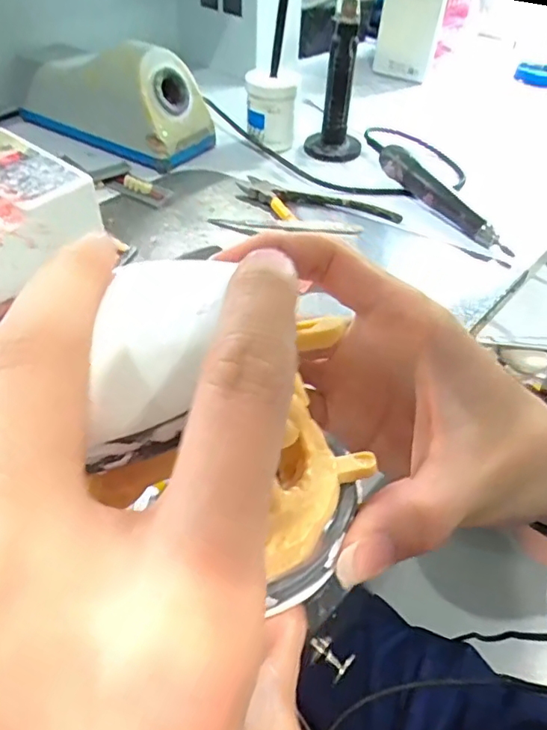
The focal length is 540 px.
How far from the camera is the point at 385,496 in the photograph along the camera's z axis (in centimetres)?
14.9

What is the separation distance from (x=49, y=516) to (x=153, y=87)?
523 mm

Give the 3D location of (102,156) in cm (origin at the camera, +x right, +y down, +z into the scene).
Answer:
(-17.4, -21.2, 55.0)

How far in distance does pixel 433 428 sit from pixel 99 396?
4.34 inches

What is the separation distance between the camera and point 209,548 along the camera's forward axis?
7.4 cm

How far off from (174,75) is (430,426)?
1.602 feet

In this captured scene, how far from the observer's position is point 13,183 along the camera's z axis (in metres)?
0.382

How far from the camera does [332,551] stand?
14.0 cm

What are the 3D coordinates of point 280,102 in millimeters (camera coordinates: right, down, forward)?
(7, -269, 553)

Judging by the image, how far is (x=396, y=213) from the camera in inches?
19.49

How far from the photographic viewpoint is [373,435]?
8.33 inches

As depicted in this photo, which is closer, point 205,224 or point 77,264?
point 77,264

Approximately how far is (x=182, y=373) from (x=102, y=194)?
1.522ft

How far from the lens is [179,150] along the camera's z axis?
543 millimetres

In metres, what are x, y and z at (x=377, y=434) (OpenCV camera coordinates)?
(0.041, 0.027, 0.211)

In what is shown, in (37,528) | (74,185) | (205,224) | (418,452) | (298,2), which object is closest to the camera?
(37,528)

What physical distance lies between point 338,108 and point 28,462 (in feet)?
1.782

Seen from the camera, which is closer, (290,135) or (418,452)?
(418,452)

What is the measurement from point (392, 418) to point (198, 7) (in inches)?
30.52

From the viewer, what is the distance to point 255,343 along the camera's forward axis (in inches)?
3.65

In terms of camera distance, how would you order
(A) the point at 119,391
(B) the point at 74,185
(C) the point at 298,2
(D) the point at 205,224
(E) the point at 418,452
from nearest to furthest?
(A) the point at 119,391
(E) the point at 418,452
(B) the point at 74,185
(D) the point at 205,224
(C) the point at 298,2

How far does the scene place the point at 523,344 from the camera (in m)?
0.582

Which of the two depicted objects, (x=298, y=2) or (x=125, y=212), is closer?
(x=125, y=212)
